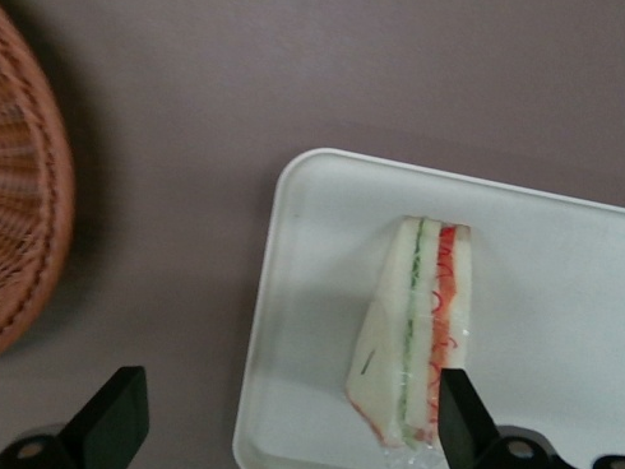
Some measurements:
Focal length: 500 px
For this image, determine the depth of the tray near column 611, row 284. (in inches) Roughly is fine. Looks like 14 in.
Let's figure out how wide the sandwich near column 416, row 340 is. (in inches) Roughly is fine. I'd say 3 in.
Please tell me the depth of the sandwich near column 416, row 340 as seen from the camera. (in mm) It's roughly 294 mm from the lens.
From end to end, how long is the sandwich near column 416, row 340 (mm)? Somewhere around 146 mm.
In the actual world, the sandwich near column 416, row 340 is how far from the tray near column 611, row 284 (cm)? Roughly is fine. They're about 16 cm apart.
